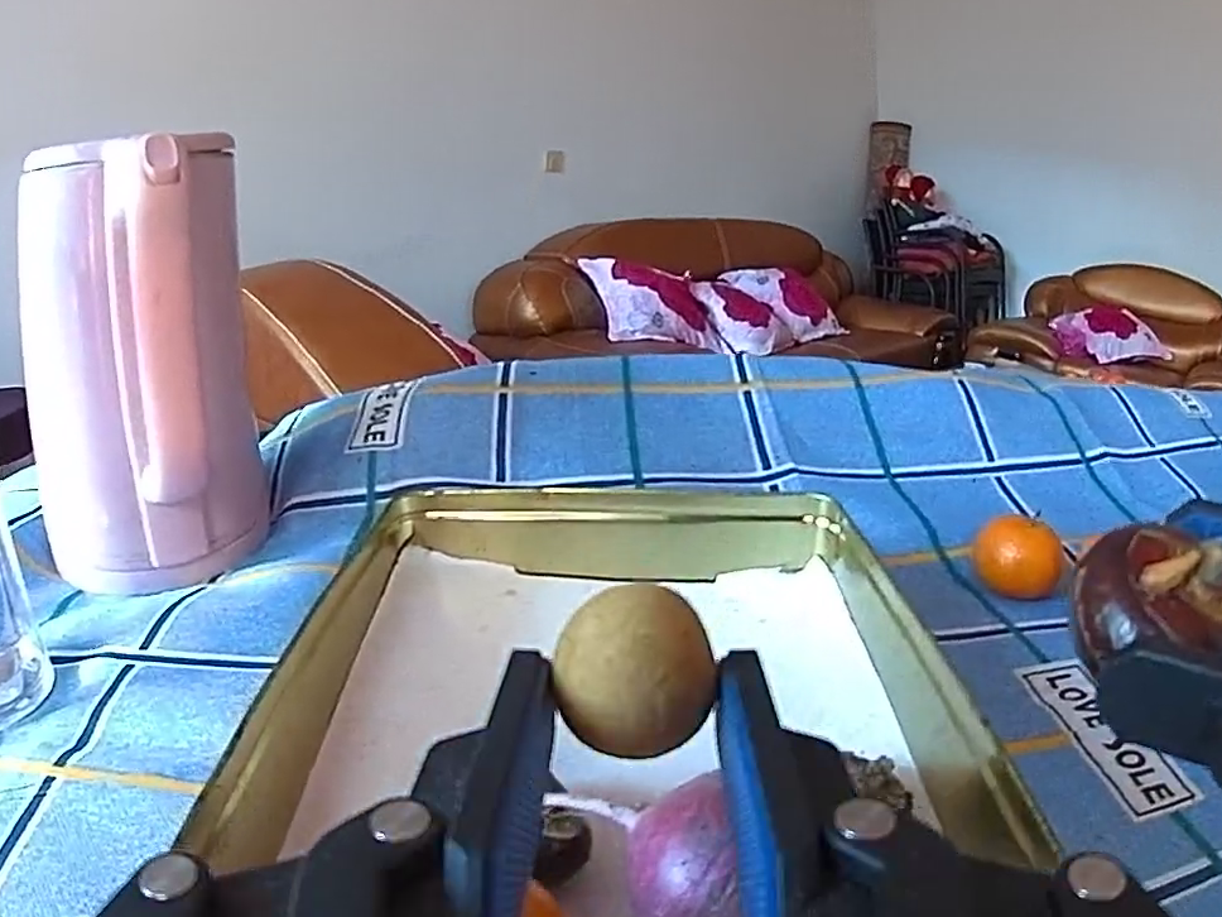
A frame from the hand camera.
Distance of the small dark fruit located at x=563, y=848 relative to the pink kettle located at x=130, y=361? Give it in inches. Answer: 11
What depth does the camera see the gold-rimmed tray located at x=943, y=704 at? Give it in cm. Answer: 21
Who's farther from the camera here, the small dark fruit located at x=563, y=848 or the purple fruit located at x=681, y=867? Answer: small dark fruit
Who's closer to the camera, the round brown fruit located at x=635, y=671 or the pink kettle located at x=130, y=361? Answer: round brown fruit
